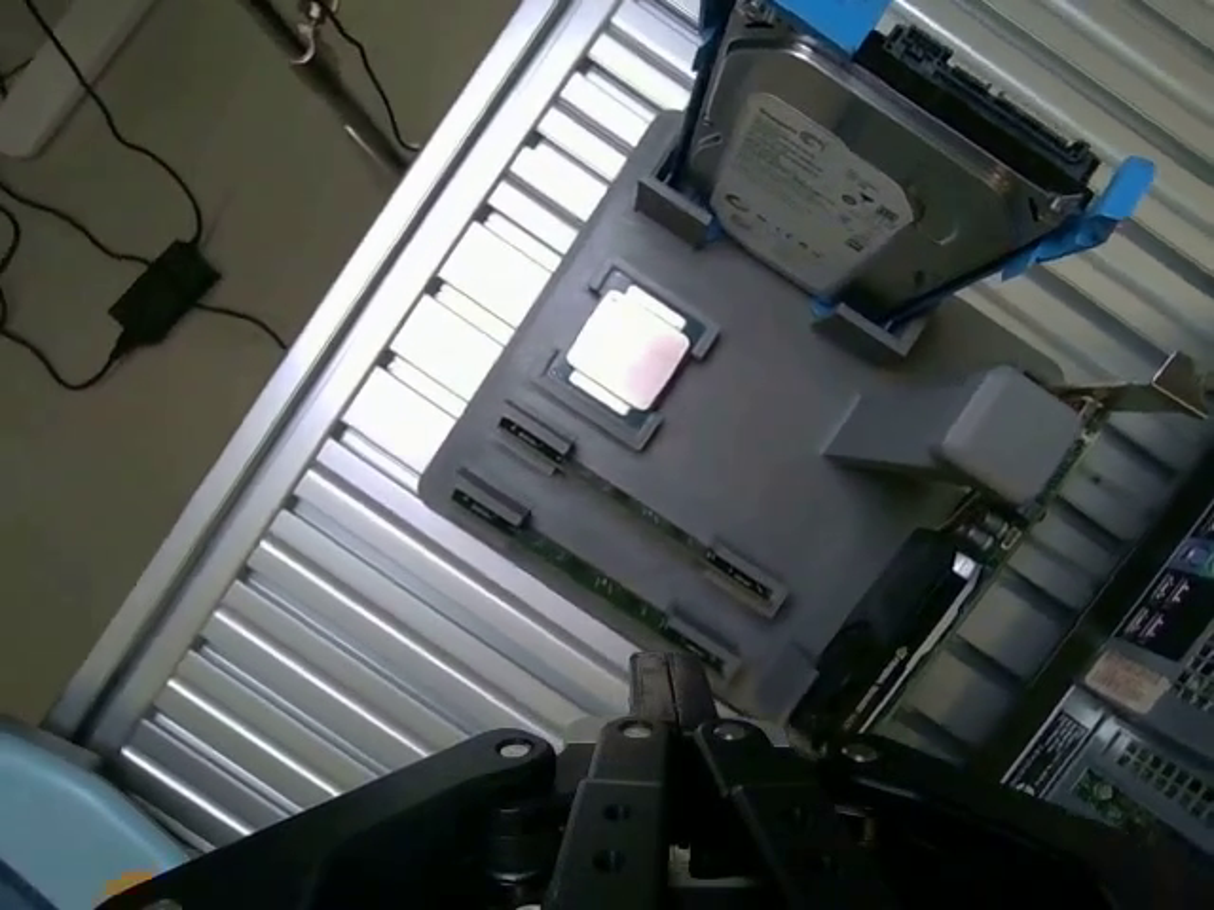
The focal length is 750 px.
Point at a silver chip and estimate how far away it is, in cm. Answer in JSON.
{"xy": [630, 353], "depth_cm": 31.6}
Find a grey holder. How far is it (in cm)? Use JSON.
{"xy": [797, 457], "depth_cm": 33.0}
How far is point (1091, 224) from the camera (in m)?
0.177
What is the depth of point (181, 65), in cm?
119.6
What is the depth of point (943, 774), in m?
0.098
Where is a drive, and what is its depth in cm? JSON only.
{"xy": [854, 171], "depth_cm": 21.4}
